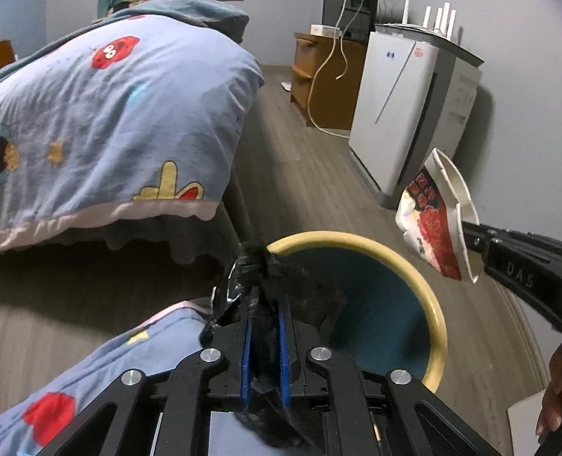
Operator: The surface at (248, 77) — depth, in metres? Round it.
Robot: Its depth is about 0.27 m.
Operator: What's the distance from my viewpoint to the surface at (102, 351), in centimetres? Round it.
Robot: Looks like 21 cm.
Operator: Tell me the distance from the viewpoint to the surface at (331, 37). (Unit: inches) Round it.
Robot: Estimated at 37 in.
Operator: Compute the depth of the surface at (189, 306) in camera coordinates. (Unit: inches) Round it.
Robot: Around 11 in.
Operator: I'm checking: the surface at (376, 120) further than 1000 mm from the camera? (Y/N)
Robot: N.
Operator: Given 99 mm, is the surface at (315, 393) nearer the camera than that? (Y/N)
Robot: Y.
